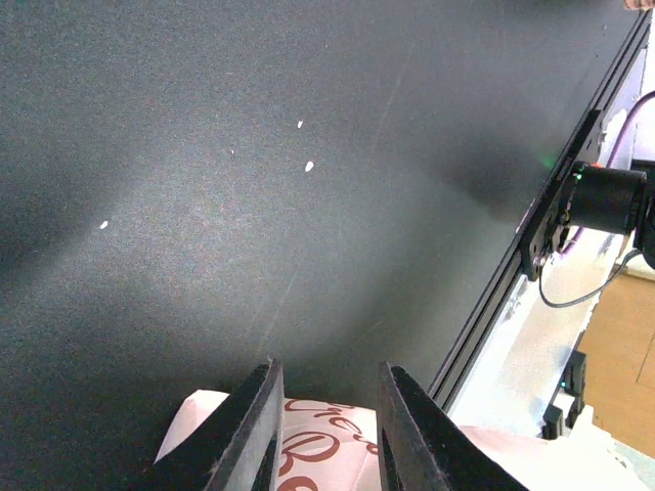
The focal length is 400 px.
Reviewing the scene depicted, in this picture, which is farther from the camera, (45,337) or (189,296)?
(189,296)

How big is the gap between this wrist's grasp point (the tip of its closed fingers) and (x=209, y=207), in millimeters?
75

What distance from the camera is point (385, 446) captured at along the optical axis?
84mm

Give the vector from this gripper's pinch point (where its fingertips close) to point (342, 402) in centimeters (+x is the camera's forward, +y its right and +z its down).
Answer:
(13.6, 0.7, 5.6)

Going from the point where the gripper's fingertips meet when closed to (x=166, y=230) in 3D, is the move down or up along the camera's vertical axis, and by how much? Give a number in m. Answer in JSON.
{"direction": "up", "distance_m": 0.039}

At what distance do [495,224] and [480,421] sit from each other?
0.248m

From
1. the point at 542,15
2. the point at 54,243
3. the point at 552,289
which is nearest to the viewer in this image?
the point at 54,243

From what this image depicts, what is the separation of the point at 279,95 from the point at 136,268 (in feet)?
0.253

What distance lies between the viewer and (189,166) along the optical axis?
0.418ft

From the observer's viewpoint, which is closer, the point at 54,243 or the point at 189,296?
the point at 54,243

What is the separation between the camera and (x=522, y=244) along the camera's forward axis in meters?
0.378

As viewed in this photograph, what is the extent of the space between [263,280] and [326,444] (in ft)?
0.223

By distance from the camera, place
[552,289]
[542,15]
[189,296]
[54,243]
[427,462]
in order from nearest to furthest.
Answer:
[427,462] < [54,243] < [189,296] < [542,15] < [552,289]

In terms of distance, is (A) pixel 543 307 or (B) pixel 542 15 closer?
(B) pixel 542 15

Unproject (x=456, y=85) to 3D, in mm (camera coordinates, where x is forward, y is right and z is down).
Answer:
(228, 73, -93)

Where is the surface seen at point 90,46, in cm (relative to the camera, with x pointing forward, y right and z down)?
(10.0, -6.0, -5.1)

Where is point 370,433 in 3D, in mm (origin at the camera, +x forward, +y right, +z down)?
(161, 17, 74)

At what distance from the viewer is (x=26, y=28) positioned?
9.1 cm

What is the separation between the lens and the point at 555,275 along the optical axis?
0.503 metres

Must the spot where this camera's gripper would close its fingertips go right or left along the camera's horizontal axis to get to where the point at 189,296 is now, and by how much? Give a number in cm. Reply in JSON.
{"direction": "left", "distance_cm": 4.9}

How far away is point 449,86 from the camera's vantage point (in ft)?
0.730

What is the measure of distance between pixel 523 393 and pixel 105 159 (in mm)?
619

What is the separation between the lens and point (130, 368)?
0.132m

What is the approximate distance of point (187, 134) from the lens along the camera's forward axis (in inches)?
4.90

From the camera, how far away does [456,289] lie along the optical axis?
306 millimetres

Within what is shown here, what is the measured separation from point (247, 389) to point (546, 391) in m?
0.768

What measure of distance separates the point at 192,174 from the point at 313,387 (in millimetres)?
129
